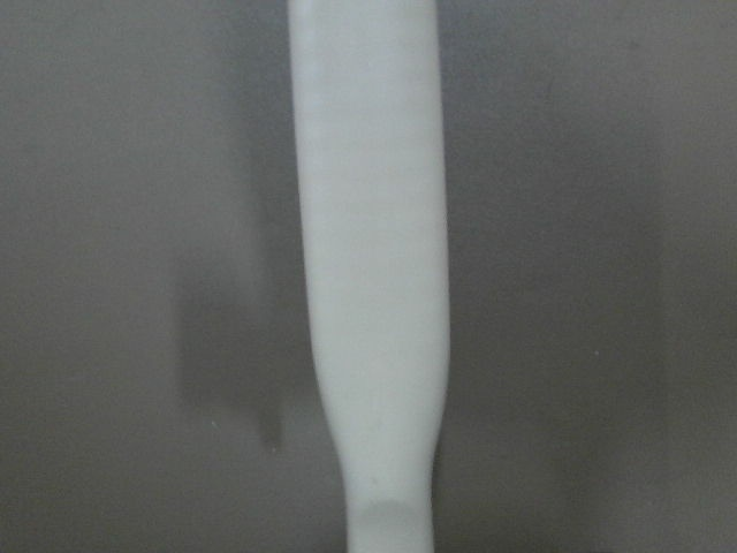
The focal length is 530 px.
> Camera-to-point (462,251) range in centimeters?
20.0 centimetres
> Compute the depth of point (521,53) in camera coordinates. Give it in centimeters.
19.4 centimetres
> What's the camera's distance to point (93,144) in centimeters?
20.5 centimetres
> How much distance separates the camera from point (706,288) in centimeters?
19.6 centimetres
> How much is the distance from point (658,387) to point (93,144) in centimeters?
23.4 centimetres
